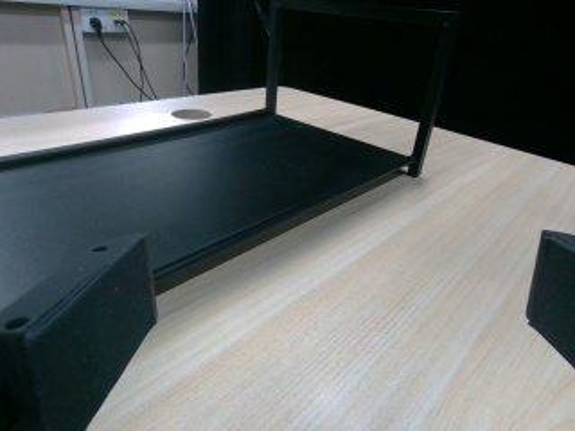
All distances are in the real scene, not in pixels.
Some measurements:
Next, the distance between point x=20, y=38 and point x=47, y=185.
140.1 centimetres

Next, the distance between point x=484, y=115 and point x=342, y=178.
80.6 centimetres

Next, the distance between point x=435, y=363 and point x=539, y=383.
4.7 centimetres

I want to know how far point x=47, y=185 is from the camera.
28.3 centimetres

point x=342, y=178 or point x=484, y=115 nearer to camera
point x=342, y=178

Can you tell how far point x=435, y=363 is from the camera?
17.7 centimetres

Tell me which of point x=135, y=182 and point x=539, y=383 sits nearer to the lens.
point x=539, y=383

